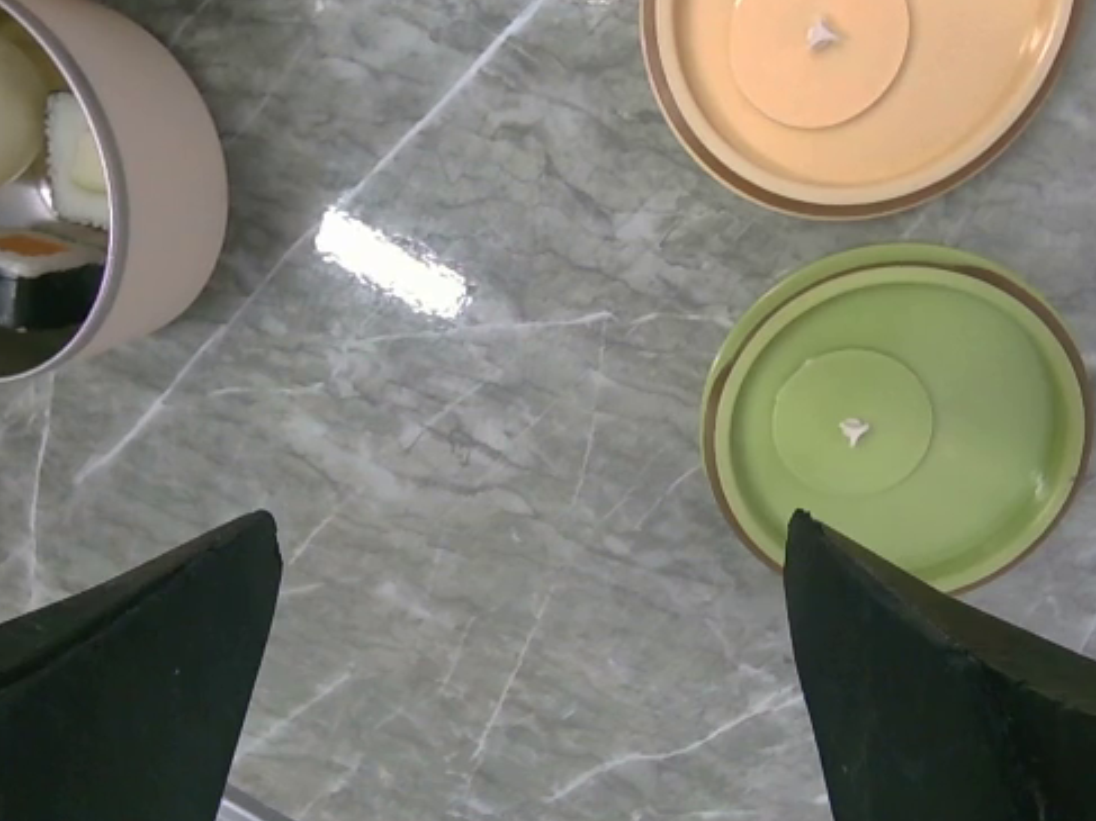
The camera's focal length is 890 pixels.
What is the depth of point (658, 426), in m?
0.293
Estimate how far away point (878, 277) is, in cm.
25.0
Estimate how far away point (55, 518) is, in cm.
35.8
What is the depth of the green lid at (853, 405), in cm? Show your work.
True size ≈ 11.0 cm
Opposite edges: (707, 384), (1088, 439)
Size in the image = sqrt((1088 - 707)^2 + (439 - 384)^2) = 385 px
Depth = focal length * true size / size in the image = 890 * 11.0 / 385 = 25.4 cm
